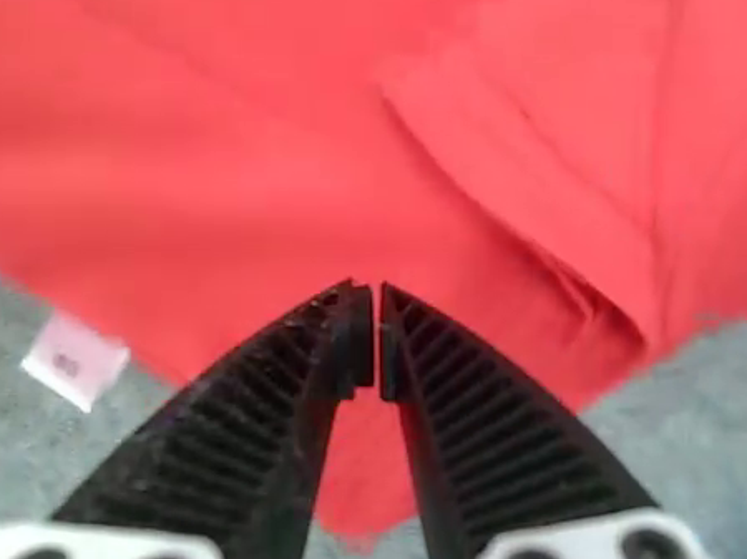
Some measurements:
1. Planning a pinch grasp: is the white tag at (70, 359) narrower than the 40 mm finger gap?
Yes
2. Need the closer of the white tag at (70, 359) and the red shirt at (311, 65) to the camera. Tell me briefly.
Should be the red shirt.
